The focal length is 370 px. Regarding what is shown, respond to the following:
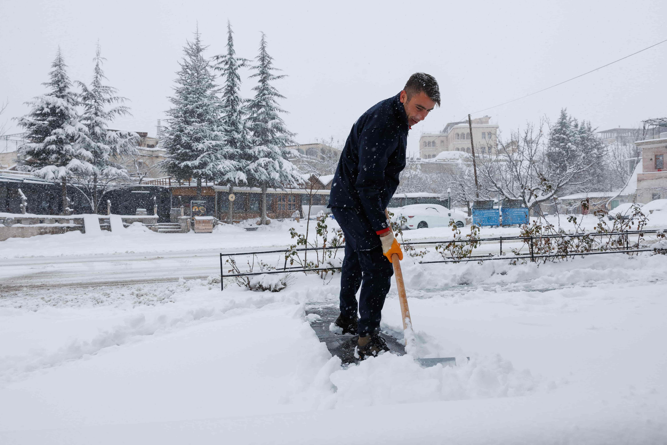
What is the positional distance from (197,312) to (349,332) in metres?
1.62

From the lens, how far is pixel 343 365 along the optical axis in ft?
7.11

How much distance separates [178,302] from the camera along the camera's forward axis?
4.63m

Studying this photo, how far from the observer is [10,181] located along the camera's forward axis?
2056 centimetres

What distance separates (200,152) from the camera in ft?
70.6

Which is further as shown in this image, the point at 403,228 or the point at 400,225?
the point at 403,228

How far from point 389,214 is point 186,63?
21.0 meters

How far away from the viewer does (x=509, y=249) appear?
32.7 ft

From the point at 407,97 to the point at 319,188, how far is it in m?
28.3

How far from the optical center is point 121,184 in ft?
77.8

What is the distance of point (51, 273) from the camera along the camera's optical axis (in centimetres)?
809

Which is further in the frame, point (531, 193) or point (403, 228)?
point (403, 228)

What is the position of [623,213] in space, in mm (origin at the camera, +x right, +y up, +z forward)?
(12159, 390, 15742)

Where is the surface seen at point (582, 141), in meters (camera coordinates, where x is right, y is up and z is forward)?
(22.95, 7.42, 34.50)

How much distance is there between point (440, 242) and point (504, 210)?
49.2 feet

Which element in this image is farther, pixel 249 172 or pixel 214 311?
pixel 249 172

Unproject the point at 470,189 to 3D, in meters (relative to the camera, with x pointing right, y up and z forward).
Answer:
(9.00, 2.19, 24.67)

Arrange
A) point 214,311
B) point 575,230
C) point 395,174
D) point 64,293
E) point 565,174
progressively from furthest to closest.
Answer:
point 565,174
point 575,230
point 64,293
point 214,311
point 395,174

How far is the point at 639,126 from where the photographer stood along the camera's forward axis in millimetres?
46406

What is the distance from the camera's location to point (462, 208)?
40906 mm

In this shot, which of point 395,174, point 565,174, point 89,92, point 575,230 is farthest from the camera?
point 89,92

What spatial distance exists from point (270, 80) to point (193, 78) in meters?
4.51

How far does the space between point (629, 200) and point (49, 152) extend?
139 ft
